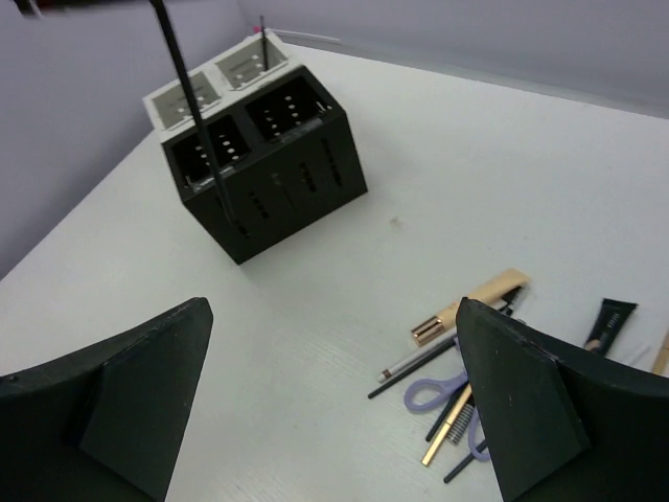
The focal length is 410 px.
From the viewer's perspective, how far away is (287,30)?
0.781 m

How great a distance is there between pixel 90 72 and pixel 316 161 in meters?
0.438

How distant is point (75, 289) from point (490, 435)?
592 millimetres

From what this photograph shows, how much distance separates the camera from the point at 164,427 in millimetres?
110

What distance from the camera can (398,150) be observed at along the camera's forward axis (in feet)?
1.776

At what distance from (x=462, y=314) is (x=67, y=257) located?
24.61 inches

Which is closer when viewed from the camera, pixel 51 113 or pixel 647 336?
pixel 647 336

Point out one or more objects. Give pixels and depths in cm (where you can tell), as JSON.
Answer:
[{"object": "black box", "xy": [272, 157], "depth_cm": 41.1}, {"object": "thin black pencil", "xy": [193, 105]}, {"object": "white box", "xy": [225, 78], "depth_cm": 49.4}]

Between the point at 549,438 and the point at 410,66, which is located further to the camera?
the point at 410,66

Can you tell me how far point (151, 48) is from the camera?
687mm

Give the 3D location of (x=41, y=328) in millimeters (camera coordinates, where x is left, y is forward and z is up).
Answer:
(381, 535, -105)

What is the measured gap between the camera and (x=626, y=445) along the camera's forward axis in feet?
0.199

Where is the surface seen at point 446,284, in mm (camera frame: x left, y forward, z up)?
(-120, 426, -37)

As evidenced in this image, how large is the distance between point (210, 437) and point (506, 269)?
0.341 metres

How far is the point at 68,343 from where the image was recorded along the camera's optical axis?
50.1cm

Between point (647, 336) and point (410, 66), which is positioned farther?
point (410, 66)

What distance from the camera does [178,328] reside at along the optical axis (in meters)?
0.120

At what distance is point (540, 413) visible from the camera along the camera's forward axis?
8.6 cm
